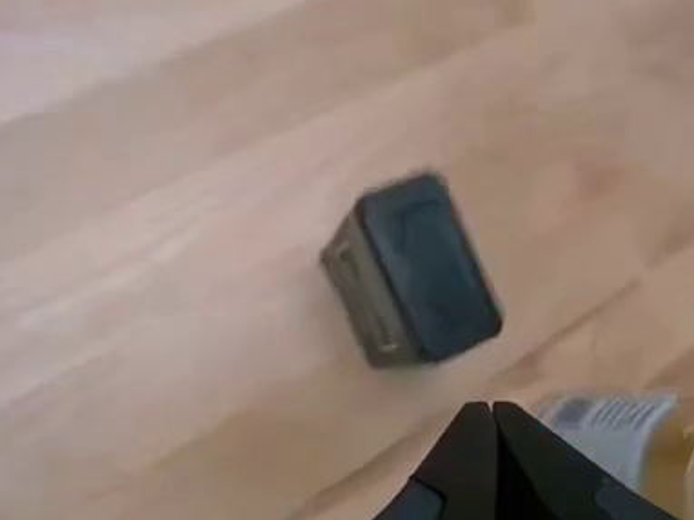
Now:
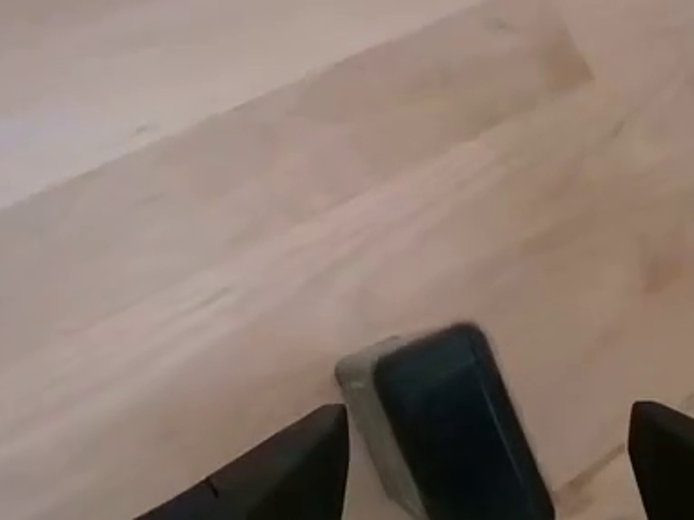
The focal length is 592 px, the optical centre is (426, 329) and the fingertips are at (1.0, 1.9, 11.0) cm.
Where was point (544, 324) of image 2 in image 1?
[498, 223]
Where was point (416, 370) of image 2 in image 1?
[390, 203]
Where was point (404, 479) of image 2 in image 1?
[387, 315]
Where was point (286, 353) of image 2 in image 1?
[276, 240]
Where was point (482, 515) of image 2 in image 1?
[444, 316]
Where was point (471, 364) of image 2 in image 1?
[434, 199]
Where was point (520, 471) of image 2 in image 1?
[471, 277]
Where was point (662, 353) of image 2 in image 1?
[599, 250]
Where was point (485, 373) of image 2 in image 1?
[445, 208]
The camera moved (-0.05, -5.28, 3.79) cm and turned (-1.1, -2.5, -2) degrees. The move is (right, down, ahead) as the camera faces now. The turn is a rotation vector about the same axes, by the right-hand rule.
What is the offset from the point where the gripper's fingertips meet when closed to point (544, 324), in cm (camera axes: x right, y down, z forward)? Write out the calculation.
Match in image 1: (498, 223)
Lens distortion: small
With the camera's turn undone = (498, 223) rotated by (1.1, 2.5, 2) degrees = (529, 214)
Disparity in y = 214 - 324 = -110 px
Pixels from centre = 214 - 329 = -115 px
Depth = (focal length · move down - pixels from centre · move ahead) / disparity = (592 · (-5.28) - (-115) · 3.79) / (-110) = (-3125.76 - (-435.85)) / (-110) = -2689.91 / (-110) = 24.5 cm
Right of the camera = (x - centre x) · depth / focal length = (544 - 426) · 24.5 / 592 = 4.9 cm
Down from the camera = (y - centre y) · depth / focal length = (324 - 329) · 24.5 / 592 = -0.2 cm
From the fingertips = (right, down, depth) - fingertips = (4.9, -0.2, 24.5) - (1.0, 1.9, 11.0) = (3.9, -2.1, 13.5) cm
Would closing now pinch that exact spot? no
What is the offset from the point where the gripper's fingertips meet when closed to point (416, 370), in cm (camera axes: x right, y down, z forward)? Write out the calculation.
Match in image 1: (390, 203)
Lens distortion: small
With the camera's turn undone = (390, 203) rotated by (1.1, 2.5, 2) degrees = (420, 191)
Disparity in y = 191 - 370 = -179 px
Pixels from centre = 191 - 329 = -138 px
Depth = (focal length · move down - pixels from centre · move ahead) / disparity = (592 · (-5.28) - (-138) · 3.79) / (-179) = (-3125.76 - (-523.02)) / (-179) = -2602.74 / (-179) = 14.5 cm
Right of the camera = (x - centre x) · depth / focal length = (416 - 426) · 14.5 / 592 = -0.2 cm
Down from the camera = (y - centre y) · depth / focal length = (370 - 329) · 14.5 / 592 = 1.0 cm
From the fingertips = (right, down, depth) - fingertips = (-0.2, 1.0, 14.5) - (1.0, 1.9, 11.0) = (-1.2, -0.9, 3.5) cm
Would closing now pinch that exact spot? no
